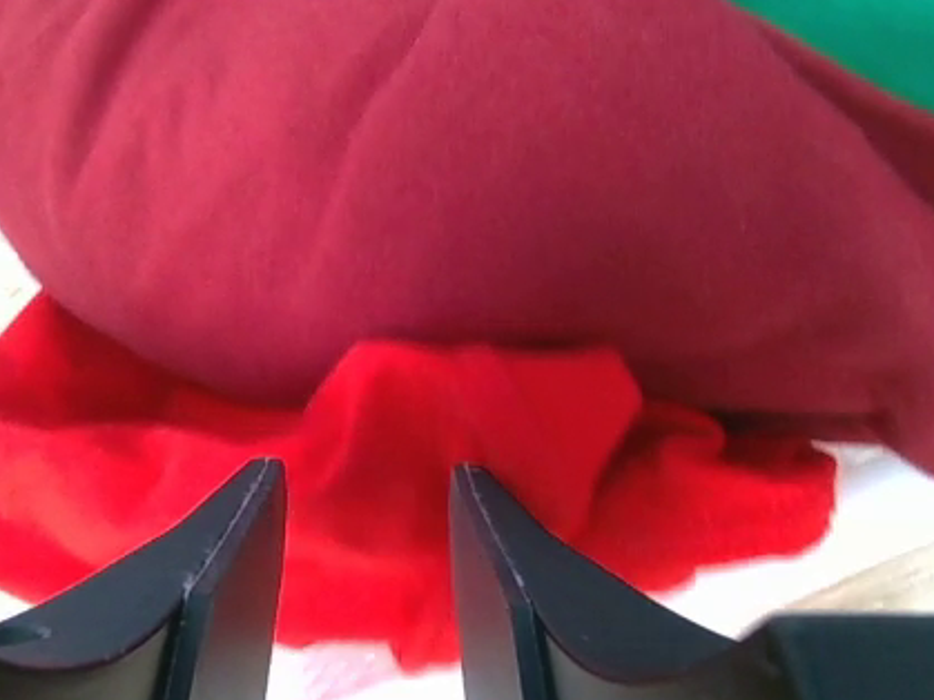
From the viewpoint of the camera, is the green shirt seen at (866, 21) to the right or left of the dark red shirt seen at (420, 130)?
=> Right.
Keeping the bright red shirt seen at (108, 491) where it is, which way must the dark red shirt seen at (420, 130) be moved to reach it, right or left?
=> Left.
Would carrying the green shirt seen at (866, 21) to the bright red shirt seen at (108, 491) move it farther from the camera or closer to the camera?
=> Farther.
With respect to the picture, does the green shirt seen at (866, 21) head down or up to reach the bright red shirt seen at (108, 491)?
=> Down.
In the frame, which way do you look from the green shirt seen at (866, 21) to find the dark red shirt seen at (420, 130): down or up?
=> Down.
